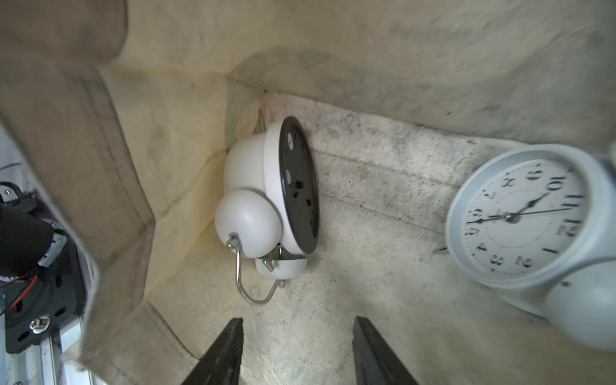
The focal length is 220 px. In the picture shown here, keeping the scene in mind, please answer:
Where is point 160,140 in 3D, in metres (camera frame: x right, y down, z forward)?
(-0.068, -0.028, 0.106)

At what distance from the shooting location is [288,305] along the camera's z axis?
0.211 m

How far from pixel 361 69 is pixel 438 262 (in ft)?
0.631

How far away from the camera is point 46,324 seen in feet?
0.723

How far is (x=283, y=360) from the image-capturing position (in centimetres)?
18.1

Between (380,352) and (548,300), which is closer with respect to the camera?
(380,352)

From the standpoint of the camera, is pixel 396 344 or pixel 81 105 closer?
pixel 81 105

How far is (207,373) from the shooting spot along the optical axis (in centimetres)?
6.4

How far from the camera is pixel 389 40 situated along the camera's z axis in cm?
12.7

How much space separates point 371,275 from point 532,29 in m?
0.197

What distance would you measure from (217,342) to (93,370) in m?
0.080

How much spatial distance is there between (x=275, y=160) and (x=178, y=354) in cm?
13.3

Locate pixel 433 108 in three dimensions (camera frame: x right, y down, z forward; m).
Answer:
(0.112, -0.073, 0.180)

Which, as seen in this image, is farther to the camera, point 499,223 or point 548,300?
point 499,223

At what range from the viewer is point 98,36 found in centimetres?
6.6

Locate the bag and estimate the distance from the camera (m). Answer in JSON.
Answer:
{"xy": [366, 267], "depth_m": 0.231}

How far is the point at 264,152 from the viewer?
6.36 inches

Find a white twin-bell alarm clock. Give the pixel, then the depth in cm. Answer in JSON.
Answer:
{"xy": [270, 196], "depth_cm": 16.0}

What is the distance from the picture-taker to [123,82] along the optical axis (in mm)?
80
